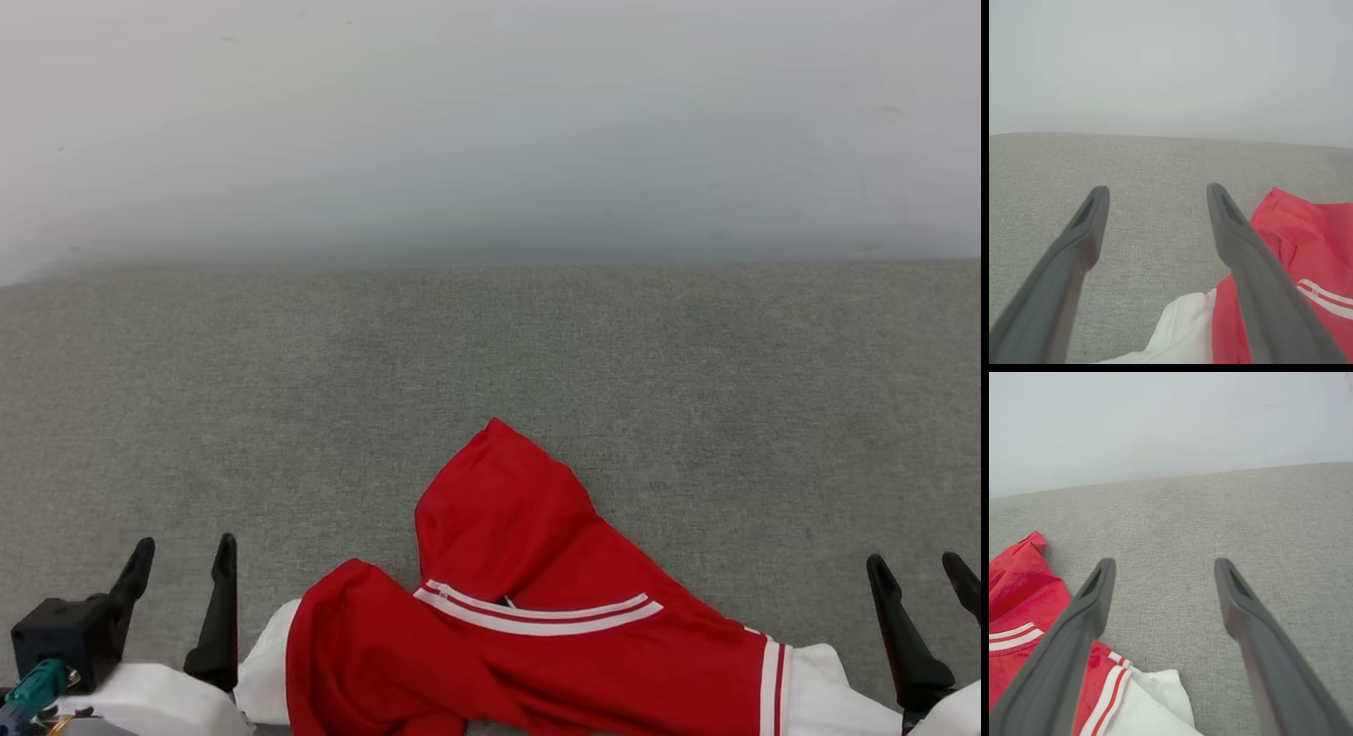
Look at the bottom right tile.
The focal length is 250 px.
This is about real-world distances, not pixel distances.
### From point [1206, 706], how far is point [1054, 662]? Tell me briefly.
Estimated: 16.3 centimetres.

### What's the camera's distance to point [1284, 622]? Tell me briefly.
About 22.2 centimetres.

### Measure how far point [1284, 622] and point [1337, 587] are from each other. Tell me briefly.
Just about 6.9 centimetres.

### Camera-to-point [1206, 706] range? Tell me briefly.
Maybe 18.8 centimetres.

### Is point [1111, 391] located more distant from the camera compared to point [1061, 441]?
no

